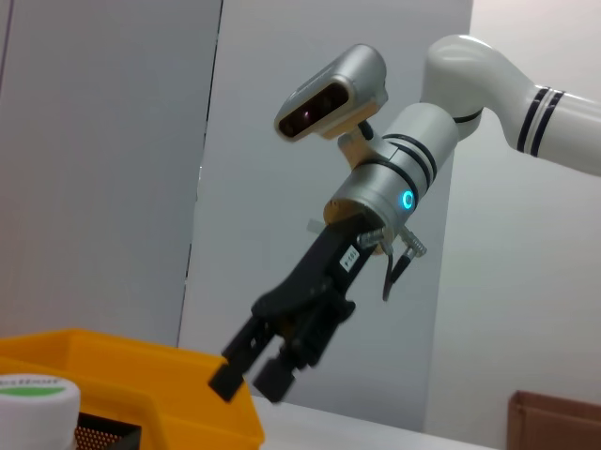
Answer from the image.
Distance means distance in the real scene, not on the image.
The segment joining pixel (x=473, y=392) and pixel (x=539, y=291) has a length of 53 centimetres.
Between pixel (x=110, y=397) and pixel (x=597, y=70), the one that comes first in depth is pixel (x=110, y=397).
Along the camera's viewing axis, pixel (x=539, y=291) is 252 centimetres out.
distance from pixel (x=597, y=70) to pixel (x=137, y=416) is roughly 252 centimetres
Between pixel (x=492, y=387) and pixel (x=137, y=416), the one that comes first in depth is pixel (x=137, y=416).
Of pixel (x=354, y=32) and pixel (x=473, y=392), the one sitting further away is pixel (x=473, y=392).
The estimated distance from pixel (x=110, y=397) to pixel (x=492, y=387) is 244 centimetres.
